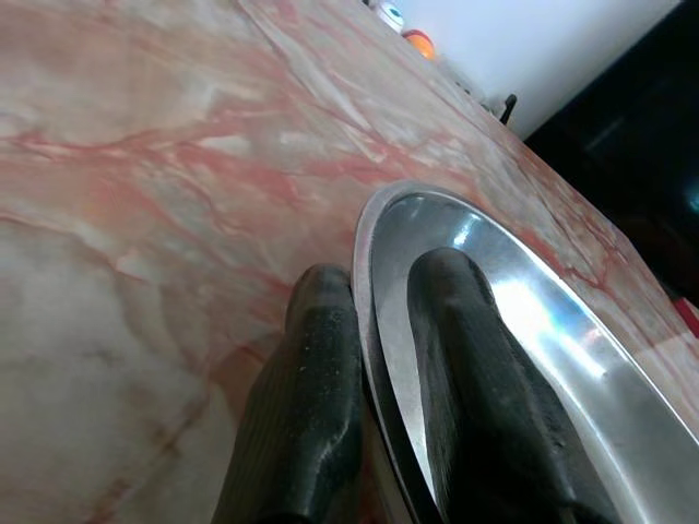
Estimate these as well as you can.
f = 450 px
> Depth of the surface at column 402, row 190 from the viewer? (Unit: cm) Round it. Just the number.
17
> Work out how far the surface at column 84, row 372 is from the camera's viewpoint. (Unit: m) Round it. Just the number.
0.11
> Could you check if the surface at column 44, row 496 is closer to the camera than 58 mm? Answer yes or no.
no
